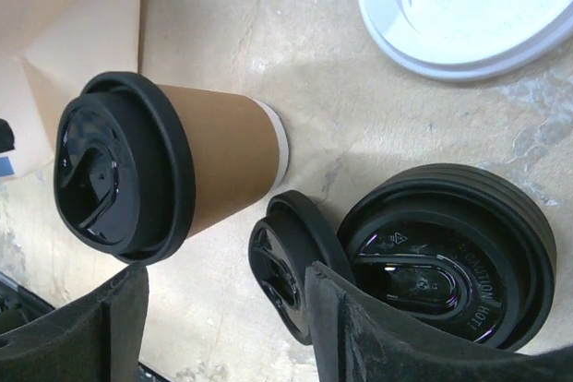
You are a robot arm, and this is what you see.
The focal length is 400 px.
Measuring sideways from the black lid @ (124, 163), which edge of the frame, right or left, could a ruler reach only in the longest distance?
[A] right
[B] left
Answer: [A] right
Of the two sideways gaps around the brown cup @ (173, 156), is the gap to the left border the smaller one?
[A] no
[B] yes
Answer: [B] yes
